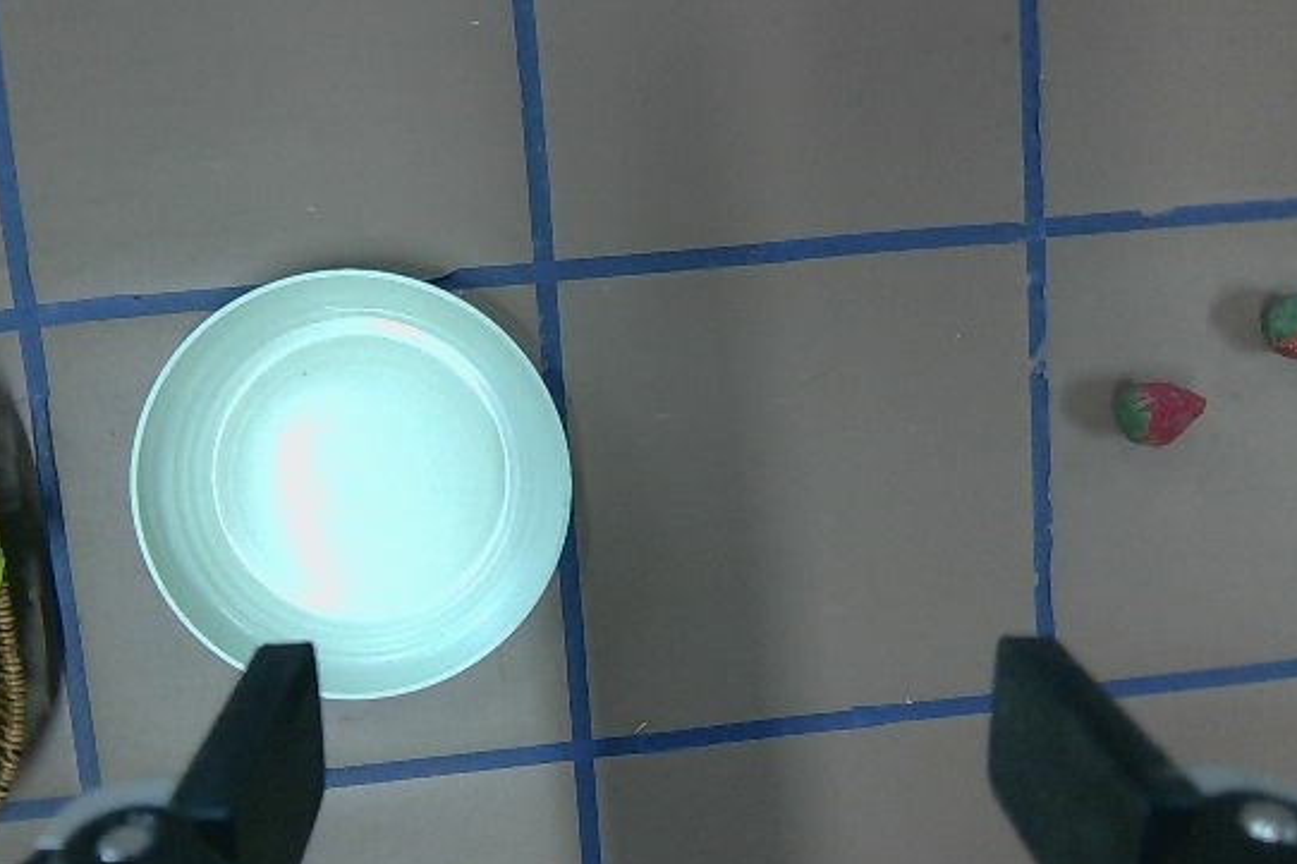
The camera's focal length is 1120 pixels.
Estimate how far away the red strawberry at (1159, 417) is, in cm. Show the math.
Actual size: about 2.9 cm
Edge pixels: (1159, 384), (1159, 446)
Size in pixels = 446 - 384 = 62 px
Depth = focal length * actual size / size in pixels = 1120 * 2.9 / 62 = 52.4 cm
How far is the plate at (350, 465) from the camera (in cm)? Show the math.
Actual size: about 19.6 cm
Edge pixels: (142, 413), (558, 548)
Size in pixels = sqrt((558 - 142)^2 + (548 - 413)^2) = 437 px
Depth = focal length * actual size / size in pixels = 1120 * 19.6 / 437 = 50.2 cm
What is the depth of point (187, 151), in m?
0.50
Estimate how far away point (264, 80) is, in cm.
50.1
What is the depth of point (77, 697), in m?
0.53
